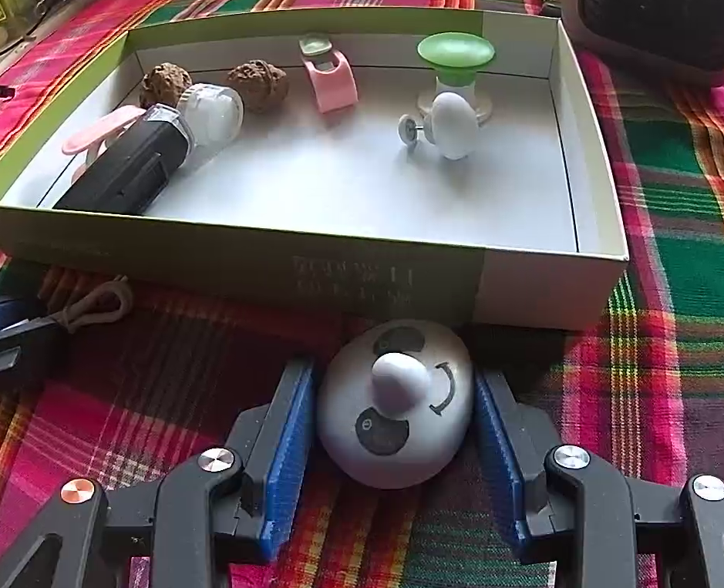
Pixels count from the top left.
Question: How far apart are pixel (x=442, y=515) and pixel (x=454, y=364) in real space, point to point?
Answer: 4.0 centimeters

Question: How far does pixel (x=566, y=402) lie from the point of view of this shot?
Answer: 12.4 centimeters

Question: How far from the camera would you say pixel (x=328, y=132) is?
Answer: 19.8 centimeters

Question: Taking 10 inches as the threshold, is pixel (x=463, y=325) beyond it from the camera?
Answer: no

